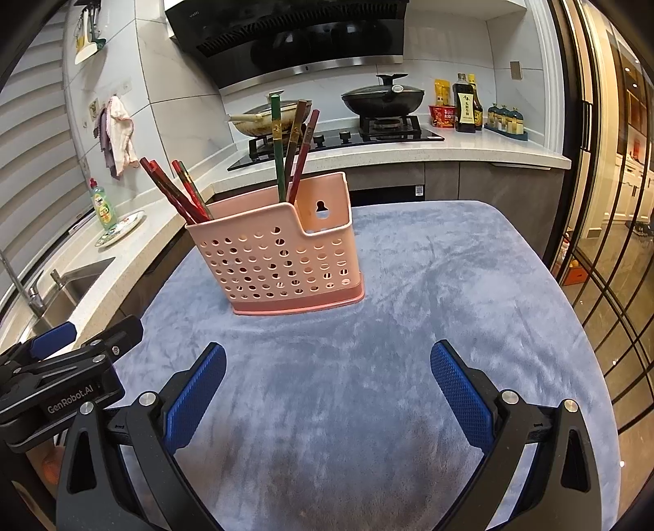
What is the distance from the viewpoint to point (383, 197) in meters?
0.755

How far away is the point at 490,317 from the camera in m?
0.246

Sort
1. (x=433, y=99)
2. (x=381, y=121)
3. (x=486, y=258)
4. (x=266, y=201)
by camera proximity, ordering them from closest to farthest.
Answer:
1. (x=266, y=201)
2. (x=486, y=258)
3. (x=381, y=121)
4. (x=433, y=99)

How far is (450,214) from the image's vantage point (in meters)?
0.431

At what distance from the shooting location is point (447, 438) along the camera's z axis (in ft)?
0.538

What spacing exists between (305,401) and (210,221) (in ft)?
0.673

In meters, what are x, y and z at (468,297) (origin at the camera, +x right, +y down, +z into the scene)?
(0.171, 0.028, 0.277)

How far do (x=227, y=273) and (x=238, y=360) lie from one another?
0.349 feet

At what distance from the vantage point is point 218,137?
1.000m

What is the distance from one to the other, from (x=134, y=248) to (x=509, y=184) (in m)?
1.121

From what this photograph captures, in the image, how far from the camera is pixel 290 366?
10.14 inches

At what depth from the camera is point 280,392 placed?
0.770 ft

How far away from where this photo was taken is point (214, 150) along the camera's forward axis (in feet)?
3.190

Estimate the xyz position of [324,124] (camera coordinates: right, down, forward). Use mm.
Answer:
(-23, -731, 1084)

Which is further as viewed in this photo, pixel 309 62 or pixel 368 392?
pixel 309 62

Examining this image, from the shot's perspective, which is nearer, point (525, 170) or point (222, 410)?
point (222, 410)

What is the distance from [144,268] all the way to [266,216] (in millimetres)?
400
